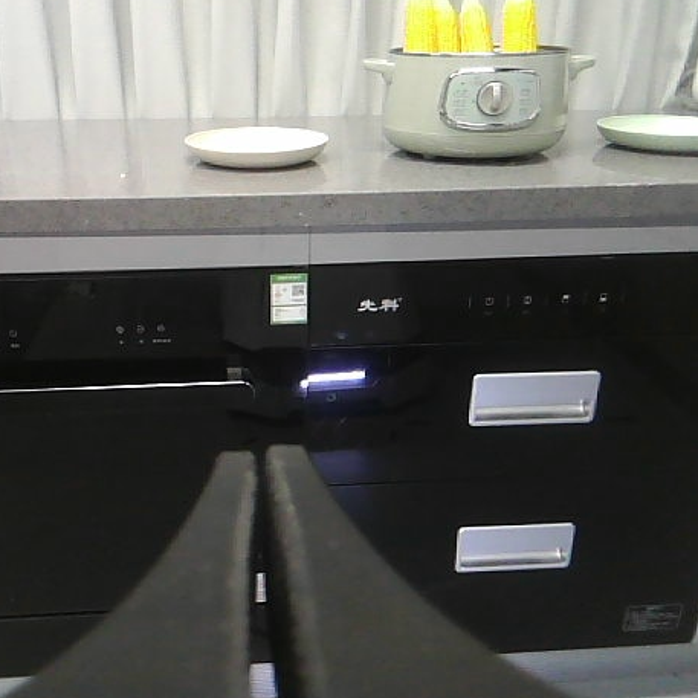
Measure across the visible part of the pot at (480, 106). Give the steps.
Actual size ≈ 12.2 cm
Edge pixels: (479, 53), (481, 156)
Apparent size = √((481 - 479)² + (156 - 53)²) = 103 px
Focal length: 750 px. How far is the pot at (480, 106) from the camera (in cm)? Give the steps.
Distance from the camera = focal length · actual size / apparent size = 750 · 12.2 / 103 = 88.8 cm
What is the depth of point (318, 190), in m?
0.86
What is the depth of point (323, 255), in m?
0.89
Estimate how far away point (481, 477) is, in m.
1.02
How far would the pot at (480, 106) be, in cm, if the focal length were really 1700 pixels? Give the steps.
Distance from the camera = focal length · actual size / apparent size = 1700 · 12.2 / 103 = 201.4 cm
